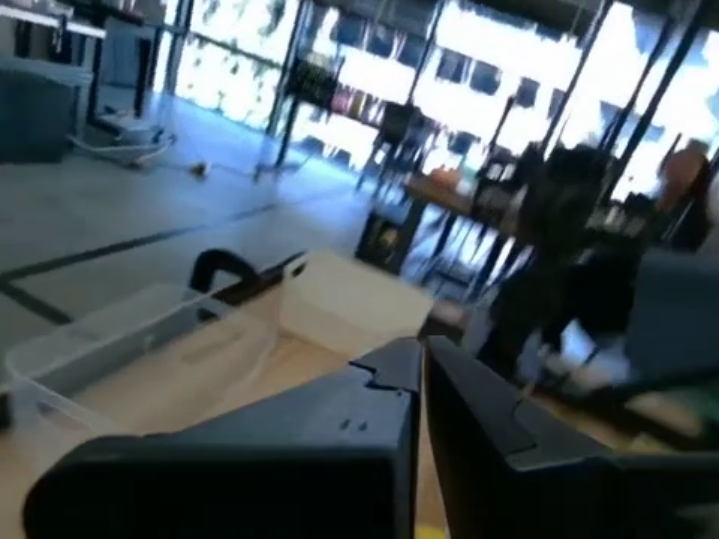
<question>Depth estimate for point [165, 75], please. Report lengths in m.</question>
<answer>4.8 metres</answer>
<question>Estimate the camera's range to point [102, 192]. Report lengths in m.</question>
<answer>3.1 metres</answer>
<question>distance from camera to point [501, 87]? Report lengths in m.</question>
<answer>4.2 metres</answer>
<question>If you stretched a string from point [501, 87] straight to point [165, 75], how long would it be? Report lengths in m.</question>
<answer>3.2 metres</answer>
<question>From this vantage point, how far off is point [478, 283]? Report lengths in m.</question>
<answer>3.2 metres</answer>
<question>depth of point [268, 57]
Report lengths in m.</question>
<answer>4.6 metres</answer>
